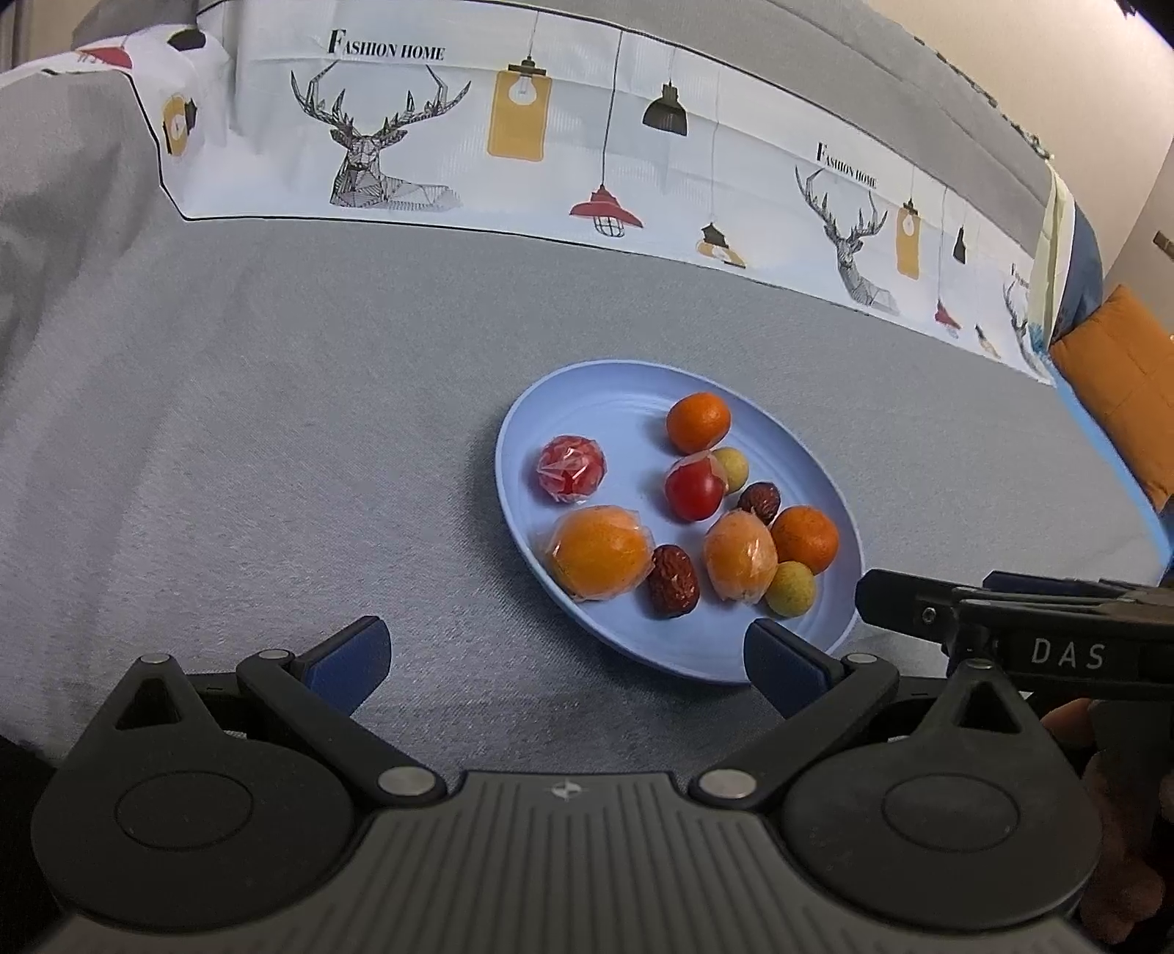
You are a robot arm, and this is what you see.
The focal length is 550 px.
**Question:** Find the distance between the blue plate and the camera. Answer in inches.
**Answer:** 12.4 in.

**Question:** Give me the range from the camera to the red fruit at (695, 485). Answer in inches.
**Answer:** 10.5 in.

**Question:** How far do you reckon the blue plate at (609, 402) is from the grey cloth at (250, 422) in inches?
**Answer:** 7.9 in.

**Question:** For a two-finger grasp, how wide is the red fruit at (695, 485) in inches?
**Answer:** 1.3 in.

